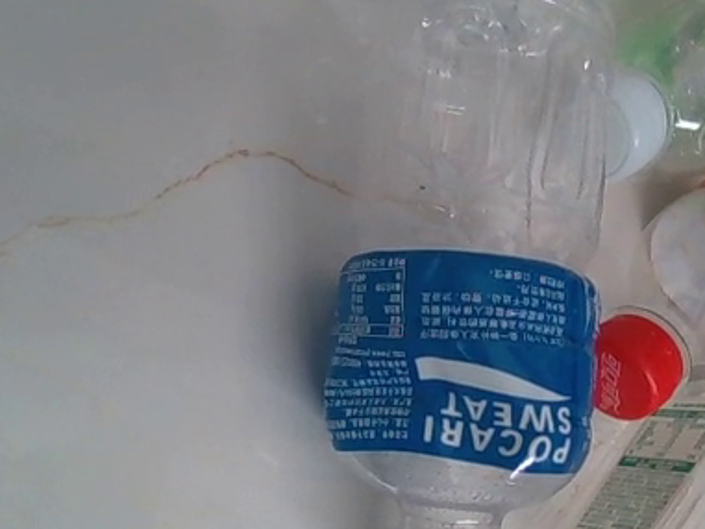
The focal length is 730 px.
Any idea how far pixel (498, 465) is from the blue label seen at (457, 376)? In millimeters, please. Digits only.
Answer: 21
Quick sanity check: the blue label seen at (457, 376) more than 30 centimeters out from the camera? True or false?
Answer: false
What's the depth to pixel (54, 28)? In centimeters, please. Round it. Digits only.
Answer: 17
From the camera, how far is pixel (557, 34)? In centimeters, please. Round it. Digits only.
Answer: 18
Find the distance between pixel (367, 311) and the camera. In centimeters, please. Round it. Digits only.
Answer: 16
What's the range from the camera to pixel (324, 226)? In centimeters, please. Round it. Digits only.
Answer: 20
